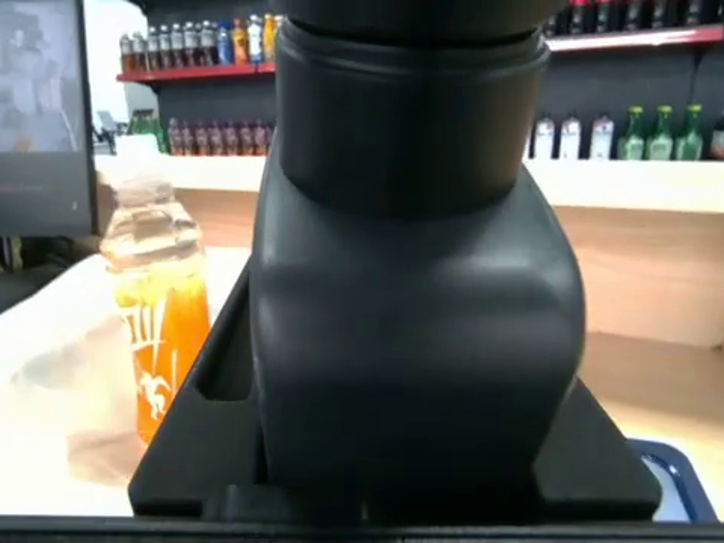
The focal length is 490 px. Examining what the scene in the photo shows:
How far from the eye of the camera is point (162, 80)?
209.8cm

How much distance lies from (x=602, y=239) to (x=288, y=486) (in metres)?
0.50

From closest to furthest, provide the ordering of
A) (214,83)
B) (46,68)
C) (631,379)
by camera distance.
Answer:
(631,379) → (46,68) → (214,83)

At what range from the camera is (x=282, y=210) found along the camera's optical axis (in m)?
0.06

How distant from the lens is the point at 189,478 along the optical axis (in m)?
0.07

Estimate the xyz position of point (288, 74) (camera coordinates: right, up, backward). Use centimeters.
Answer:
(-0.8, 2.3, -5.6)

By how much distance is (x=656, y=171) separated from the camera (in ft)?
1.40

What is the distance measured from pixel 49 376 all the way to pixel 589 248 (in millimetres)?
483

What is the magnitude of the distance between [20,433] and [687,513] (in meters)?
0.37

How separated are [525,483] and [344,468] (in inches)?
1.00

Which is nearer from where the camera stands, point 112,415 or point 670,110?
point 112,415

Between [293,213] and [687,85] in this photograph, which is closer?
[293,213]

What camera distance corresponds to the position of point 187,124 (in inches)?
83.48

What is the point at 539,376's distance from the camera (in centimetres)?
5.6

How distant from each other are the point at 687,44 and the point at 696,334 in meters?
1.54

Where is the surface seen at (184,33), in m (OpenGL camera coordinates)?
(-0.721, 0.966, -1.973)

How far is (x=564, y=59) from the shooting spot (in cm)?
180.4

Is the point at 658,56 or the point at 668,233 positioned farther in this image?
the point at 658,56

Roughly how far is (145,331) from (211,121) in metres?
2.15

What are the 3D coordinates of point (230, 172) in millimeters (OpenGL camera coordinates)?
(-147, 109, -544)

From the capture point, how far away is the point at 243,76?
211.8 centimetres

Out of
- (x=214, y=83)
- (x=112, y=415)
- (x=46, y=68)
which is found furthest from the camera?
(x=214, y=83)

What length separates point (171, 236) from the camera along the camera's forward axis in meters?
0.31
